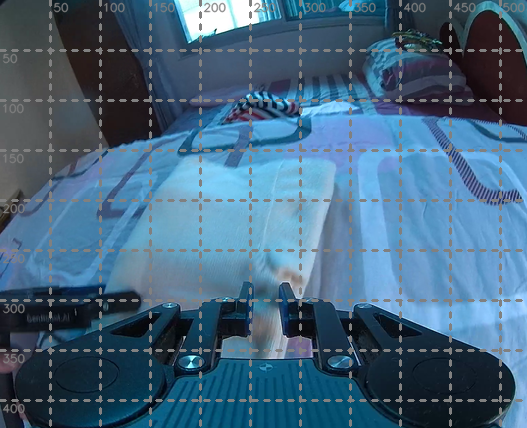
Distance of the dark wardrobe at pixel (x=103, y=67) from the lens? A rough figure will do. 1739mm.
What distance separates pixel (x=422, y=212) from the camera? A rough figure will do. It's about 224mm away.
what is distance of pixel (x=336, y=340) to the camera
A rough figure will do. Looks like 64mm.
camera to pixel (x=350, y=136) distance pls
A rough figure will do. Around 357mm.
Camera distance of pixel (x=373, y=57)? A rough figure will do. It's roughly 1248mm from the lens.
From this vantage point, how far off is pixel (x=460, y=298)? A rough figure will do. About 150mm from the camera.
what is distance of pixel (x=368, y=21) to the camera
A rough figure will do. About 1304mm.
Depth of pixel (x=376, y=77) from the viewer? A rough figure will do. I'd say 1170mm.
